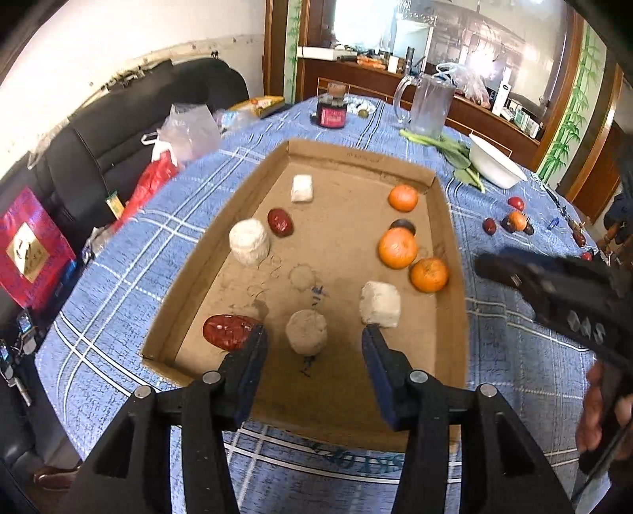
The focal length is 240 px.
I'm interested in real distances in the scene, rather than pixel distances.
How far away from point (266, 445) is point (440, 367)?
0.451 feet

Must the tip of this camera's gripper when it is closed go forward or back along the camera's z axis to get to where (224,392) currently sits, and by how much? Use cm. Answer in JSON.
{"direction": "back", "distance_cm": 6.1}

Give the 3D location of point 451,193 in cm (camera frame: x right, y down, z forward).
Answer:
(20.8, -11.0, 31.8)

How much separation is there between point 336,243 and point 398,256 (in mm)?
61

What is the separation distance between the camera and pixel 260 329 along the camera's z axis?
0.11 m

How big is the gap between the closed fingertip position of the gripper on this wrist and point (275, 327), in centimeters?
5.4

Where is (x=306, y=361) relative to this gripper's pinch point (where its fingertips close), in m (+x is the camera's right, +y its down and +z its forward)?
(-0.006, 0.032, 0.031)

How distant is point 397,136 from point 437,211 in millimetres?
270

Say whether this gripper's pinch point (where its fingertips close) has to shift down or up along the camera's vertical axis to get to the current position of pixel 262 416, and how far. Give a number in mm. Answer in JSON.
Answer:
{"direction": "down", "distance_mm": 44}

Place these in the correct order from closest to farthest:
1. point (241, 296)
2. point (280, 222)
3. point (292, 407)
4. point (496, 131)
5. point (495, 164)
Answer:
point (292, 407) → point (241, 296) → point (280, 222) → point (495, 164) → point (496, 131)

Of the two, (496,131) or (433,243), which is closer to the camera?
(433,243)

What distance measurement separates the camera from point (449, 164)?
1.260 feet

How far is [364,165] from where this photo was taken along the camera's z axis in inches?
11.62

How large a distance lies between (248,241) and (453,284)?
174mm

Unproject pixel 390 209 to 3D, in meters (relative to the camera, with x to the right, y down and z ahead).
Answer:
(0.088, -0.067, 0.271)

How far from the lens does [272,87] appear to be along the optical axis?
1.19 metres

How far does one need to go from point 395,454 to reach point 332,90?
502 mm

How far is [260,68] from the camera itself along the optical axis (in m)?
1.14

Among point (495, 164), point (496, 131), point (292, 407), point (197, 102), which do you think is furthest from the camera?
point (197, 102)

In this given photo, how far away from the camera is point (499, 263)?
11.8cm

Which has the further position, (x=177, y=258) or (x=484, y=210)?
(x=484, y=210)

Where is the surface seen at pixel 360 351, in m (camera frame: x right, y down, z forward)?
(0.033, 0.063, 0.168)

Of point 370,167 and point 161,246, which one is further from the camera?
point 370,167

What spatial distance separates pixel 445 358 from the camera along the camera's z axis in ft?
0.51

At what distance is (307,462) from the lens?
0.393 feet

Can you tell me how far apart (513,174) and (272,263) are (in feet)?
1.47

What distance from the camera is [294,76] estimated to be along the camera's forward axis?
3.781 ft
